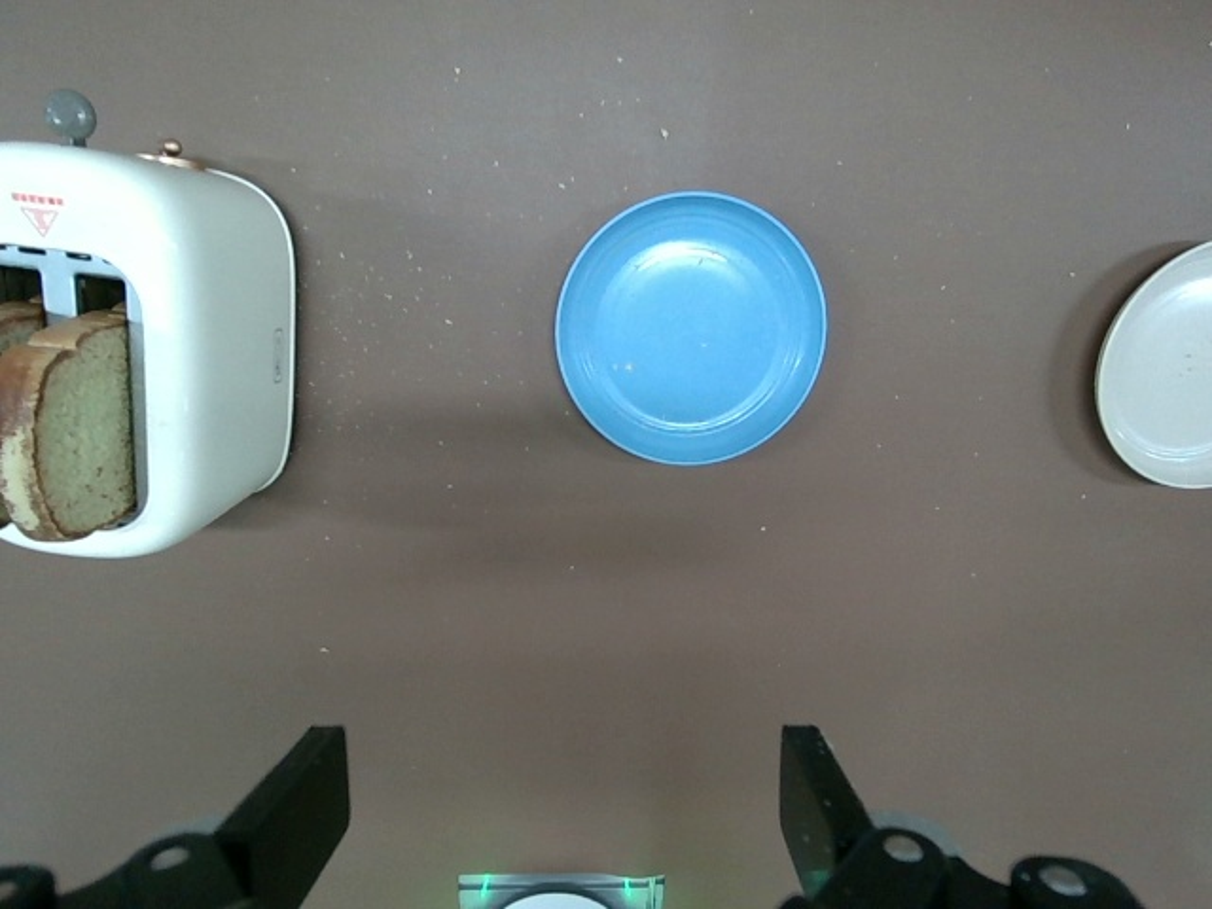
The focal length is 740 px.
### What would the coordinates of the slice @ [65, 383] be in the camera's reference frame (x right, y forward, z up), in inches?
(-10.1, 13.4, 1.5)

### Report the vector from the camera to the white toaster as three numbers in inches, with axes x right, y forward, z up.
(-9.0, 15.0, 4.6)

